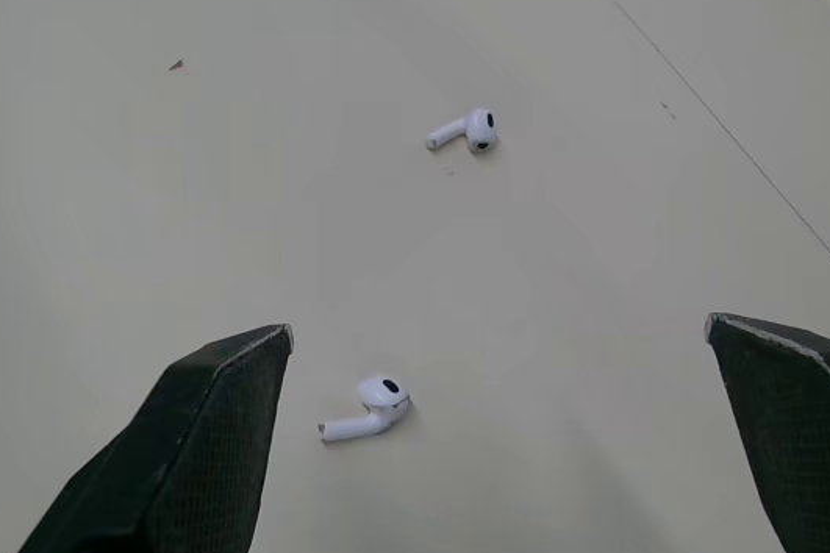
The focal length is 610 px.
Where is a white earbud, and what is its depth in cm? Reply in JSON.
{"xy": [386, 402], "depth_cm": 19.1}
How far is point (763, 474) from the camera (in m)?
0.09
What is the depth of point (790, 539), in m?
0.08
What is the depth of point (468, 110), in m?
0.27
